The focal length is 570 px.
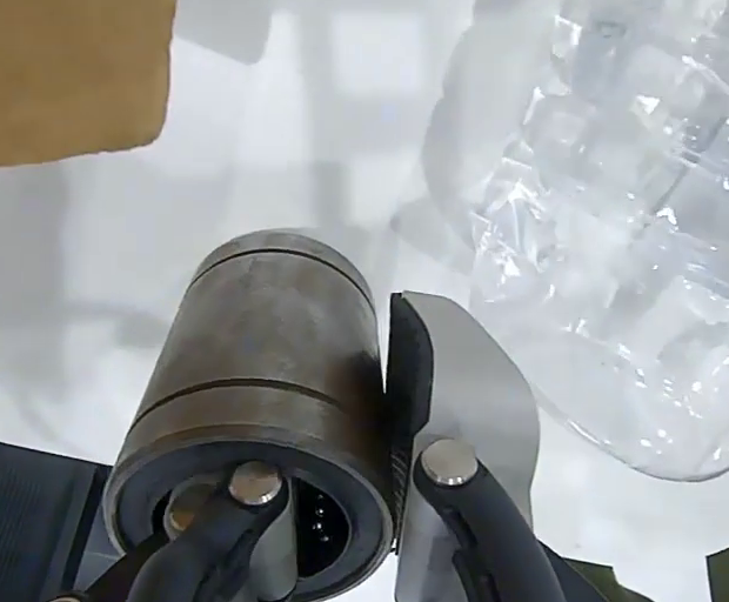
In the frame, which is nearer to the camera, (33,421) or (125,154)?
(125,154)

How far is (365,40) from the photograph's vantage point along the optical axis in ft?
0.383

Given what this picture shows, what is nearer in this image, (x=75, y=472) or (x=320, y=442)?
(x=320, y=442)

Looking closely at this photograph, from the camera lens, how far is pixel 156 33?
11.4 centimetres

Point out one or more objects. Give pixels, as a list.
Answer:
- gripped metal cylinder [261,362]
- clear plastic bag [681,80]

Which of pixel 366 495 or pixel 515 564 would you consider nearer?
pixel 515 564

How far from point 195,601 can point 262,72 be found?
9.9 centimetres

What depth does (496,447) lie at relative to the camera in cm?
9.2

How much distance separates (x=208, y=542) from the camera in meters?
0.077

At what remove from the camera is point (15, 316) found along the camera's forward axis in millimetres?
150

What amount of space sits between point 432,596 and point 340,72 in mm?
101

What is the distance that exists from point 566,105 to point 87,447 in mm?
169

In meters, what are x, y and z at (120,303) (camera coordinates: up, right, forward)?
(-0.002, -0.066, 0.149)

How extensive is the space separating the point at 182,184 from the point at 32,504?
2.126 ft

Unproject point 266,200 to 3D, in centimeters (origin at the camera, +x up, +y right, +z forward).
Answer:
(2.2, -2.5, 13.4)

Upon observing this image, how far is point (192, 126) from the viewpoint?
125mm

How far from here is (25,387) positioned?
0.163 metres

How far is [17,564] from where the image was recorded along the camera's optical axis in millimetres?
594
